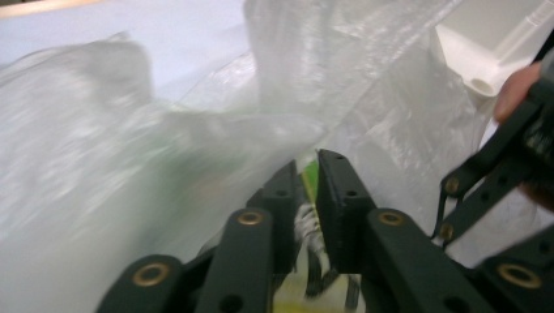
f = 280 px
more remote of the surface at (26,33) and the surface at (532,99) = the surface at (26,33)
the surface at (481,163) or the surface at (26,50) farther away = the surface at (26,50)
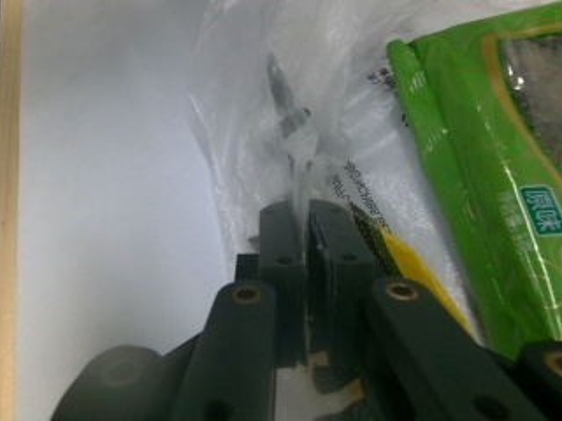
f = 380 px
more remote of the surface at (387,363) and the surface at (424,181) = the surface at (424,181)
the surface at (18,258) or the surface at (548,35) farther away = the surface at (18,258)
